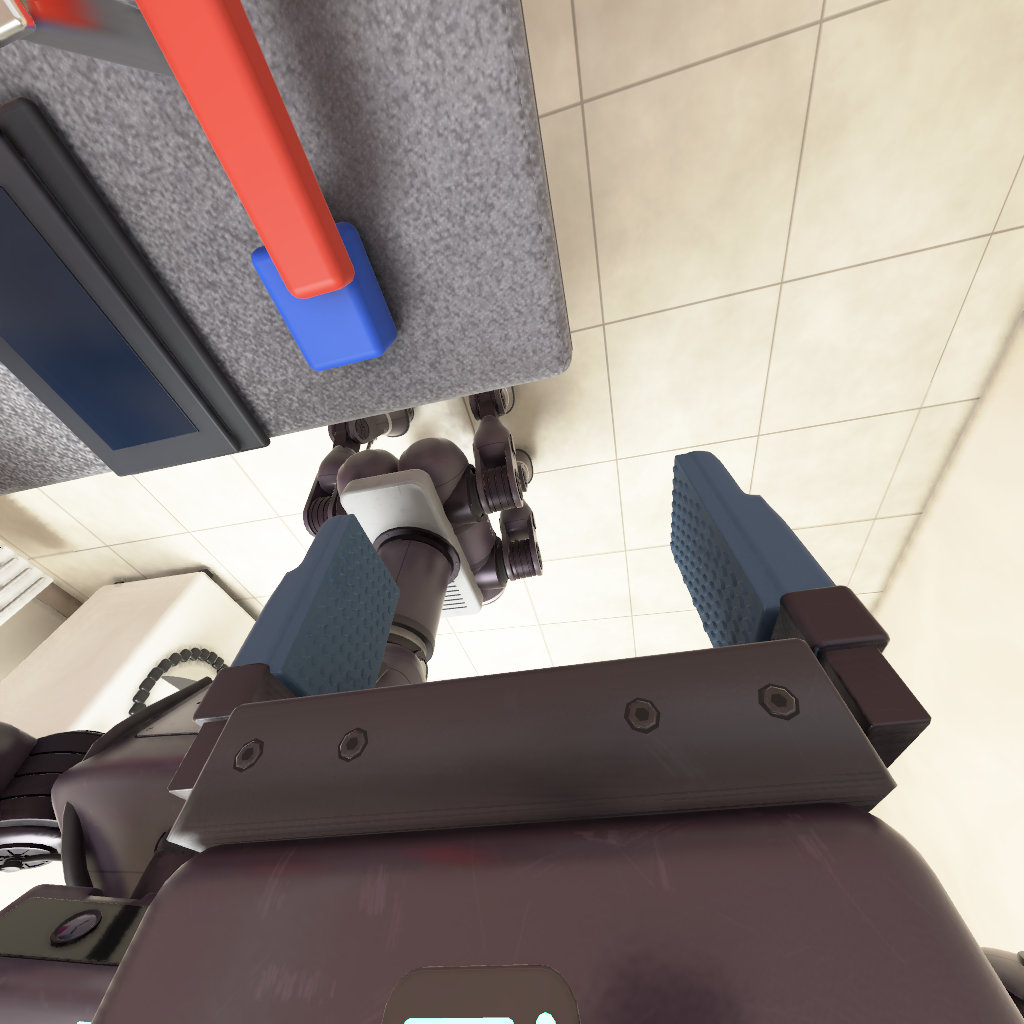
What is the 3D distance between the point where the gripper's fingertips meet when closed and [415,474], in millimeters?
692

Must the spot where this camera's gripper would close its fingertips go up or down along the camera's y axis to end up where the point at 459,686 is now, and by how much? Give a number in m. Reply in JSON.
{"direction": "down", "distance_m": 0.022}

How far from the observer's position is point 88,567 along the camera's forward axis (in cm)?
195.4

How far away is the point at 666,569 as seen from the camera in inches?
68.78

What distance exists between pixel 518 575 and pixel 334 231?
0.832 metres

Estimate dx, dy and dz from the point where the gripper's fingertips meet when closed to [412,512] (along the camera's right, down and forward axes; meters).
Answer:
(-0.202, -0.005, 0.691)

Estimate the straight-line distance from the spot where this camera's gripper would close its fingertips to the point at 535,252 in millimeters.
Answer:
263

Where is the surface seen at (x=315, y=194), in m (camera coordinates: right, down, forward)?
(-0.112, -0.182, 0.235)

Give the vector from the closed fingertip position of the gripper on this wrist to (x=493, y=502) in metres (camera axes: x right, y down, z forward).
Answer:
(-0.041, -0.026, 0.729)

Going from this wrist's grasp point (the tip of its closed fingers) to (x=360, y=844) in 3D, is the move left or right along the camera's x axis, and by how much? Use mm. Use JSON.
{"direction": "left", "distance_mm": 22}

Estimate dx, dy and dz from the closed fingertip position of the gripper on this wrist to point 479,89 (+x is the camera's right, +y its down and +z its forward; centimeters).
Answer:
(-2.2, -26.4, 11.9)

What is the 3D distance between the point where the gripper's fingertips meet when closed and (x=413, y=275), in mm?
277

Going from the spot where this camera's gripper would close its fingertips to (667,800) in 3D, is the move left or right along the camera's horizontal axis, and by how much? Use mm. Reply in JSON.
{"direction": "right", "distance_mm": 16}

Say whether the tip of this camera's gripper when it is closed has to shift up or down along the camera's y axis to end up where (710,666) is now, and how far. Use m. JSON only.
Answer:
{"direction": "down", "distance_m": 0.016}

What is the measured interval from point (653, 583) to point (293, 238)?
1.804m

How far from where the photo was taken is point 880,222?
960 mm

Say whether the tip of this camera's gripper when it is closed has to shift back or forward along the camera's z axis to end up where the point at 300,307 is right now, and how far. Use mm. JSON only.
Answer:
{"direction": "forward", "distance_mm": 158}

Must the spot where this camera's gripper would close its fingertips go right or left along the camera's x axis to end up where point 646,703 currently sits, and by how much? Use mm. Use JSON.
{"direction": "right", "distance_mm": 17}

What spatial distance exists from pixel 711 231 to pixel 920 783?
7.536 feet

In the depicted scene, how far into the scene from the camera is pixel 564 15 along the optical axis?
2.576 ft
